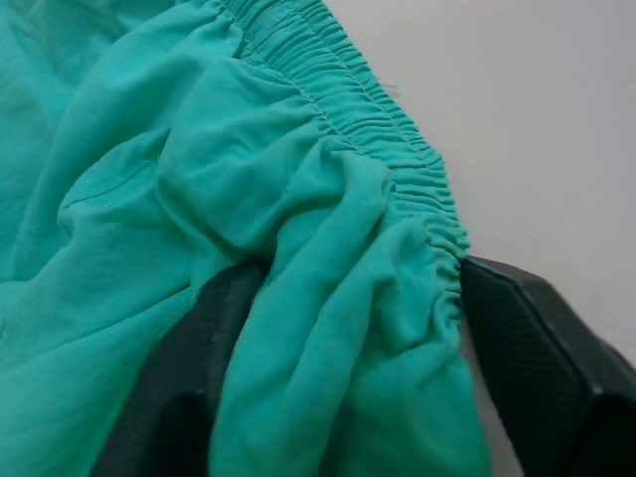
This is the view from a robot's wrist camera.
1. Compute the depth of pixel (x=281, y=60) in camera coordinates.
0.103 m
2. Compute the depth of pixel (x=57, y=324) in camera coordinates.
0.088 m
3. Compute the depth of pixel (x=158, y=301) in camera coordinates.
0.090 m
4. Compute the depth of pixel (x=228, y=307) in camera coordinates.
0.066 m
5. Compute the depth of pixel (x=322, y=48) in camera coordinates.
0.103 m
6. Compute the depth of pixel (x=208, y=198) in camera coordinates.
0.085 m
